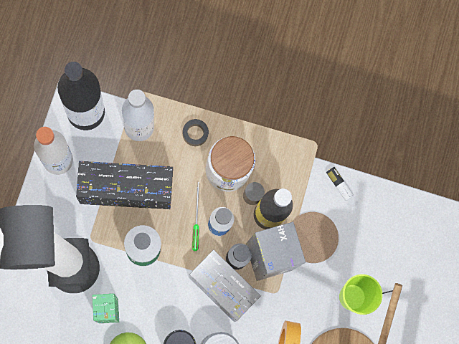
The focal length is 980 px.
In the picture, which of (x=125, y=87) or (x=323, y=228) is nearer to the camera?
(x=323, y=228)

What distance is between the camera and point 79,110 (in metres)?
1.79

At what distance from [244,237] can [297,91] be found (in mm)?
850

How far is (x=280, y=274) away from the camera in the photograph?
193.1cm

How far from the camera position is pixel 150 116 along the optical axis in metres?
1.82

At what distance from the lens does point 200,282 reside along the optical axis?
184.7 centimetres

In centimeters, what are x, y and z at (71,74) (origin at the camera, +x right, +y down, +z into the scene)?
(-26.9, -16.6, 166.5)

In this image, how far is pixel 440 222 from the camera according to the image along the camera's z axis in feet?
6.48

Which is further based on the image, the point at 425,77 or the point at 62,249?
the point at 425,77

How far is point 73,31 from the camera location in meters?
2.68

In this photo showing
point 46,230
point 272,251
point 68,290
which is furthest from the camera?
point 68,290

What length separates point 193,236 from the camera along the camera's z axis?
6.311 feet

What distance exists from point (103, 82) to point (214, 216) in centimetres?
94.8

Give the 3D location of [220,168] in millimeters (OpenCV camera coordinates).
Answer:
(-17, -7, 1825)

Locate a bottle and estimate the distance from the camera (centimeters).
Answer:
(220, 221), 180.0 centimeters

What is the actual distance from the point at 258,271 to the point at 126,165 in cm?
32.0

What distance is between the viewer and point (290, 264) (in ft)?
5.71

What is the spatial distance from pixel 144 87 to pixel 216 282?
0.95 meters
